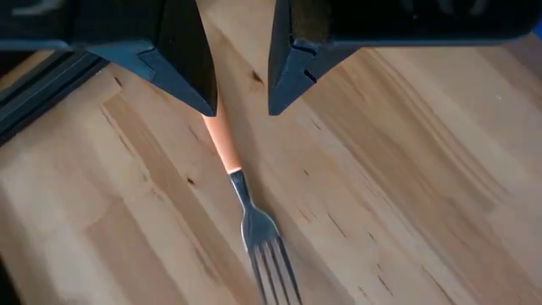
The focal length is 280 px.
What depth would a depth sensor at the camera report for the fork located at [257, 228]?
18.7 cm.
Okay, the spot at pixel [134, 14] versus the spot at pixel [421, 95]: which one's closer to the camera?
The spot at pixel [134, 14].
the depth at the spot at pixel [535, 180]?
17.0 cm.
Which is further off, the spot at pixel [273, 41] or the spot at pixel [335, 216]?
The spot at pixel [335, 216].
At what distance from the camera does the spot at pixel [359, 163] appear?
18.6 cm.
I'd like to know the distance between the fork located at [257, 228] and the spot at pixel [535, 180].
17.7 cm.
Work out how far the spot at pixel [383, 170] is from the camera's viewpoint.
18.3 cm.
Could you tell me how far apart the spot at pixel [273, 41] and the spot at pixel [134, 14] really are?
4.6 cm.
